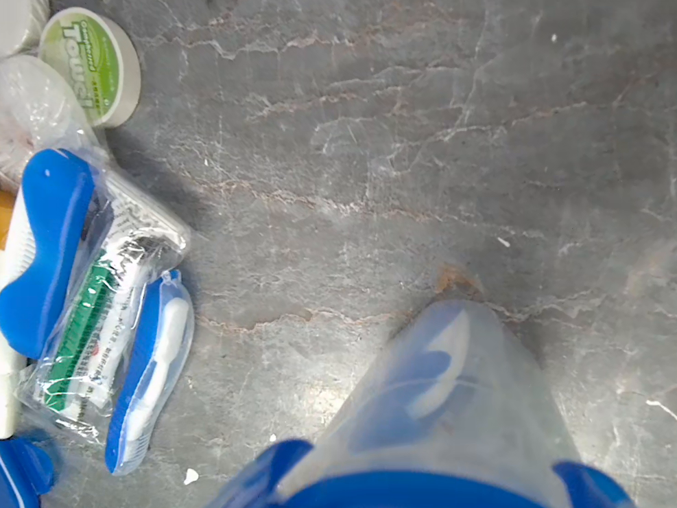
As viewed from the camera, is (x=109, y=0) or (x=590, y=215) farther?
(x=109, y=0)

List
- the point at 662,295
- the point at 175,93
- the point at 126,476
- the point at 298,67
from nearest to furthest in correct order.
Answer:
1. the point at 662,295
2. the point at 298,67
3. the point at 175,93
4. the point at 126,476

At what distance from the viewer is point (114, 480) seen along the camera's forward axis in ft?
0.900

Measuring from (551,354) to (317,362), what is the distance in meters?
0.106

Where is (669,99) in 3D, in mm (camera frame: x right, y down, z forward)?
(119, -52, 152)

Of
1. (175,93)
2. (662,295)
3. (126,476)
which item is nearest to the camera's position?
(662,295)

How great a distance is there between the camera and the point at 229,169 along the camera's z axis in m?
0.222

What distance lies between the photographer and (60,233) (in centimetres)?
22.9

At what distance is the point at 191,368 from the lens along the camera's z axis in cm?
24.4

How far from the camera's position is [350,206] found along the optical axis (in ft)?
0.663

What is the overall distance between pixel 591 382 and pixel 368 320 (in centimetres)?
9.8

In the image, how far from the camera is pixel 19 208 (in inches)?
9.22

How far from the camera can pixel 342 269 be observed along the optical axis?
0.207 m

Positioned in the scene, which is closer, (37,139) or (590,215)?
(590,215)

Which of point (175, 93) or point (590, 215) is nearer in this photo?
point (590, 215)

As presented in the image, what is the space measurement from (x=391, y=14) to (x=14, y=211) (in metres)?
0.183

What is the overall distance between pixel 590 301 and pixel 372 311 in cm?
9.2

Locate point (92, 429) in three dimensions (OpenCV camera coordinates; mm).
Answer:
(-126, 88, 262)

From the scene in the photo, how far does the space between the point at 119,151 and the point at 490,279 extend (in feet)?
0.596

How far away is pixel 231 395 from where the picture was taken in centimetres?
23.8

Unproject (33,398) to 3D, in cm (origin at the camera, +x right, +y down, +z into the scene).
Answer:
(-14.6, 6.8, 25.1)

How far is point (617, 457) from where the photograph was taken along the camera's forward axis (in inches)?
6.70
